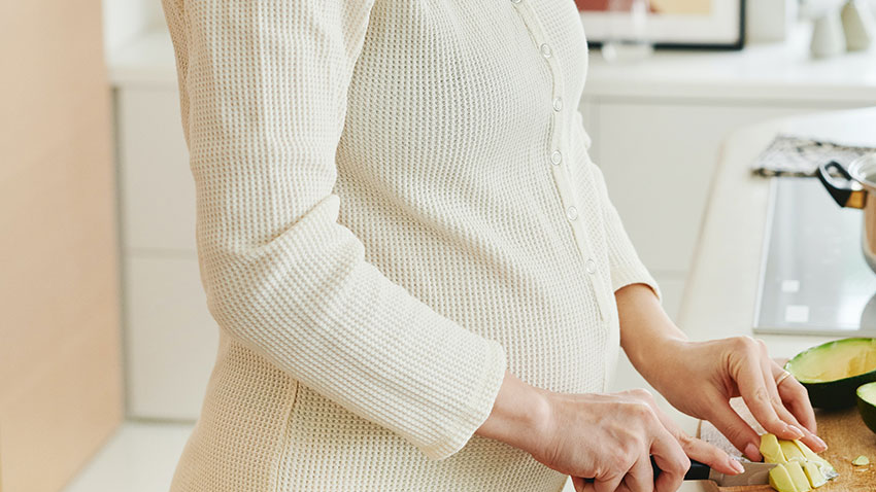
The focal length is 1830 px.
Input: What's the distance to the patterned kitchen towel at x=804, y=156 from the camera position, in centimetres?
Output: Around 268.9 centimetres.
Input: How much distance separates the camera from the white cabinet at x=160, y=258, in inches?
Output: Around 144.5 inches.
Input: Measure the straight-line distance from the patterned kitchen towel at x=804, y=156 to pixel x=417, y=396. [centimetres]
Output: Around 118.1 centimetres.
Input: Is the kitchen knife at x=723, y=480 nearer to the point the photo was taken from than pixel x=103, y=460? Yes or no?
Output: Yes.
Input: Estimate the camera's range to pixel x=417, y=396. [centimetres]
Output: Around 166.7 centimetres.
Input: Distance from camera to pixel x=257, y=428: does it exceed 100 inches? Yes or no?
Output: No.
